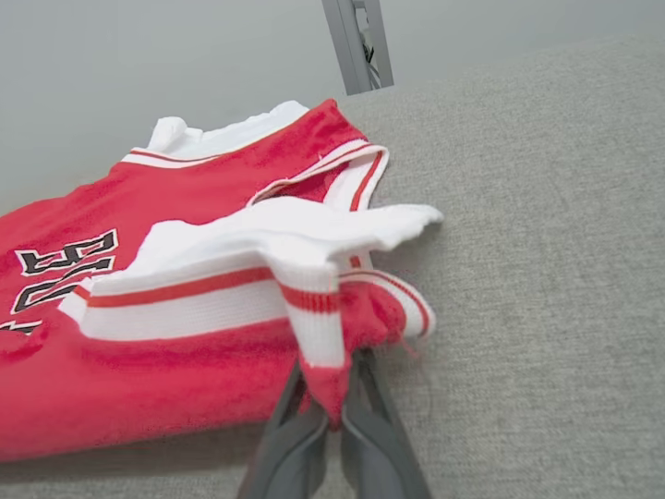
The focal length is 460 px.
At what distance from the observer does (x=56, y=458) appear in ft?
0.494

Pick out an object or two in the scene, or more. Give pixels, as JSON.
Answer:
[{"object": "garment", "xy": [199, 305]}]

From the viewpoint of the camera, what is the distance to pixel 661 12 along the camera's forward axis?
0.569 meters

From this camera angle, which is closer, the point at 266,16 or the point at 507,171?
the point at 507,171

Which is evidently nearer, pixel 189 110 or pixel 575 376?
pixel 575 376

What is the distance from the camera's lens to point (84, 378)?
13.6 cm

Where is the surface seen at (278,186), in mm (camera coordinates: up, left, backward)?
(31, 28, -236)

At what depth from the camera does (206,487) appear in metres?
0.127

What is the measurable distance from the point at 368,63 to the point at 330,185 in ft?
1.576

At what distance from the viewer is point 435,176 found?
0.222 m

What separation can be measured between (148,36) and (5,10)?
19.1 cm

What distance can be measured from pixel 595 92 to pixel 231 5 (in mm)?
496

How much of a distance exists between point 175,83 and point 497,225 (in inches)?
23.86

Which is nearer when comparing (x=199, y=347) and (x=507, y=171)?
(x=199, y=347)

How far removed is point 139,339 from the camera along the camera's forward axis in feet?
0.439

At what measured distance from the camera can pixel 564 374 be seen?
0.126 metres

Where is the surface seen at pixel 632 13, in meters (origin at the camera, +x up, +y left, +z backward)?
(0.278, -0.354, -0.574)

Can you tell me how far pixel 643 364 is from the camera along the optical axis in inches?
4.81
